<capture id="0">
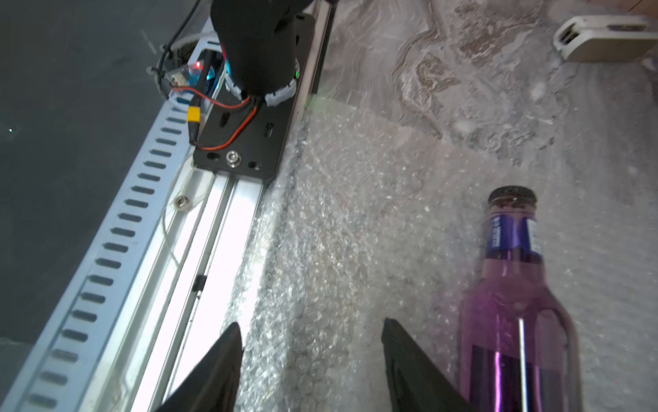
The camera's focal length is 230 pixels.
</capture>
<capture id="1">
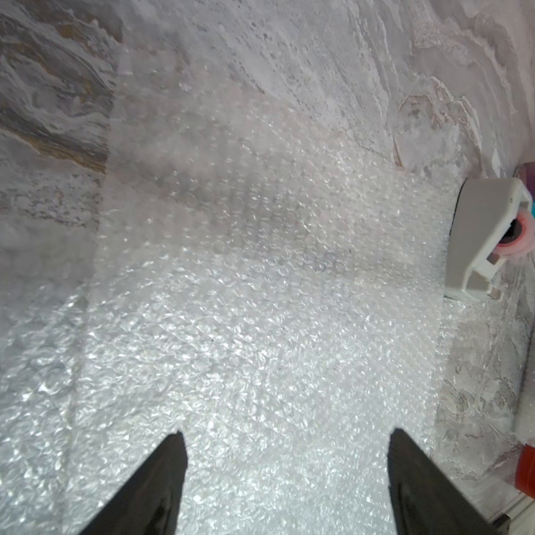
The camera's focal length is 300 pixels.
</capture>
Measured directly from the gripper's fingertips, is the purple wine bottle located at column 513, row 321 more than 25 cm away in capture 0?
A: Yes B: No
B
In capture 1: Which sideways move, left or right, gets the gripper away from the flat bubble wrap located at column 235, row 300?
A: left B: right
B
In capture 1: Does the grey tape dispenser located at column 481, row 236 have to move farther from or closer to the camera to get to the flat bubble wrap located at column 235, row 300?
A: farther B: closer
B
